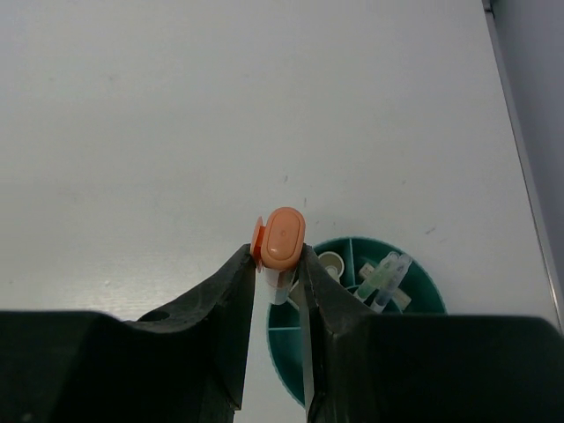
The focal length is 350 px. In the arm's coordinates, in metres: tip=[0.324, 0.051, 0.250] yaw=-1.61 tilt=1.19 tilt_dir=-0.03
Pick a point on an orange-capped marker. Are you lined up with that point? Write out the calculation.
Orange-capped marker: pixel (280, 238)
Spot straight below the gripper: (276, 253)
Offset right in the picture ≈ 0.003 m
Offset up in the picture ≈ 0.000 m
Picture right, in the arm's axes = (cos(yaw), sin(yaw)) = (cos(-1.61), sin(-1.61)) = (-0.039, -0.999)
Picture up, in the arm's axes = (-sin(yaw), cos(yaw)) = (0.999, -0.039)
Move = offset right × picture right + offset up × picture up = 0.003 × (-0.039, -0.999) + 0.000 × (0.999, -0.039) = (0.000, -0.003) m
New position = tip + move = (0.324, 0.051) + (0.000, -0.003) = (0.324, 0.048) m
Length of the move = √(0.000² + (-0.003)²) = 0.003 m
Lined up (within 0.02 m)? 0.003 < 0.02, so yes
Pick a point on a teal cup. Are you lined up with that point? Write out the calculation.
Teal cup: pixel (436, 304)
Spot straight below the gripper: (276, 253)
Offset right in the picture ≈ 0.123 m
Offset up in the picture ≈ -0.013 m
Picture right, in the arm's axes = (cos(yaw), sin(yaw)) = (cos(-1.61), sin(-1.61)) = (-0.039, -0.999)
Picture up, in the arm's axes = (-sin(yaw), cos(yaw)) = (0.999, -0.039)
Move = offset right × picture right + offset up × picture up = 0.123 × (-0.039, -0.999) + (-0.013) × (0.999, -0.039) = (-0.018, -0.122) m
New position = tip + move = (0.324, 0.051) + (-0.018, -0.122) = (0.306, -0.071) m
Length of the move = √((-0.018)² + (-0.122)²) = 0.123 m
Lined up (within 0.02 m)? 0.123 ≥ 0.02, so no
